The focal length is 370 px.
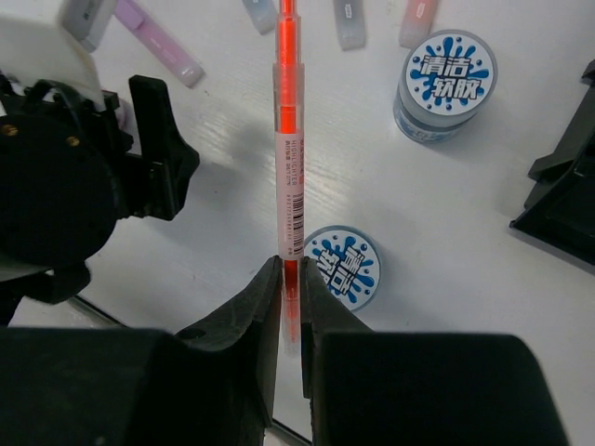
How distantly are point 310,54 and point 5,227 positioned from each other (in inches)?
11.33

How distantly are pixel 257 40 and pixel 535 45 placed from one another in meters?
0.245

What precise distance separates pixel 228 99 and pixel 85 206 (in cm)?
23.4

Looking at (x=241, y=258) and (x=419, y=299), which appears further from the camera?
(x=241, y=258)

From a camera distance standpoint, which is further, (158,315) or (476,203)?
(158,315)

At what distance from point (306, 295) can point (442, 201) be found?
0.807ft

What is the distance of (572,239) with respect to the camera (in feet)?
0.858

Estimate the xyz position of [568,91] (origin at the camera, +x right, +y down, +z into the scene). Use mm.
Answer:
(220, -108, 301)

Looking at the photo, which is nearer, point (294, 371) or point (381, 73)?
point (294, 371)

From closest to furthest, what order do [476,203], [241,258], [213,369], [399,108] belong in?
1. [213,369]
2. [399,108]
3. [476,203]
4. [241,258]

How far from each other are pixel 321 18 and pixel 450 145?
16.6cm

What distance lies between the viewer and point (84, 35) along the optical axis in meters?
0.182

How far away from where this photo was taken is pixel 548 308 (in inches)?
11.80

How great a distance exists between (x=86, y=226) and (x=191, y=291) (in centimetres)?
22.0

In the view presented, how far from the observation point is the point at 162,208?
0.260 m

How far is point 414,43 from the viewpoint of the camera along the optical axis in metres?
0.318

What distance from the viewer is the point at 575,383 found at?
29.5 centimetres

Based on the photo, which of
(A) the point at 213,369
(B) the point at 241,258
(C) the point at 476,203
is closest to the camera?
(A) the point at 213,369

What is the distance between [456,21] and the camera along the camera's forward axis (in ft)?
1.039

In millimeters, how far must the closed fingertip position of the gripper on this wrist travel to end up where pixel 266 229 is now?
191

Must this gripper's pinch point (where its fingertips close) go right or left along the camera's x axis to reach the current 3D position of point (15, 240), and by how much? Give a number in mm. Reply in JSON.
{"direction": "left", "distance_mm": 88}

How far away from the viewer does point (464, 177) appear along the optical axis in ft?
1.025

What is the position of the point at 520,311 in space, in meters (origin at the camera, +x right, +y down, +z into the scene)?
(0.180, 0.076, 0.303)

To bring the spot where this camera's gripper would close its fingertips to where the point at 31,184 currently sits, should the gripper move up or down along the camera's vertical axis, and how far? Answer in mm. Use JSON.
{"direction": "up", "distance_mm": 31}

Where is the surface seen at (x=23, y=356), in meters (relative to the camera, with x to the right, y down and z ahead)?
(-0.026, 0.012, 0.033)

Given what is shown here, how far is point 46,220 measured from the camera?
0.126 metres

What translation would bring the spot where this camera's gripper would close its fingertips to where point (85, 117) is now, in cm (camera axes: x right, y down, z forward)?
(-11.8, -7.7, 5.4)
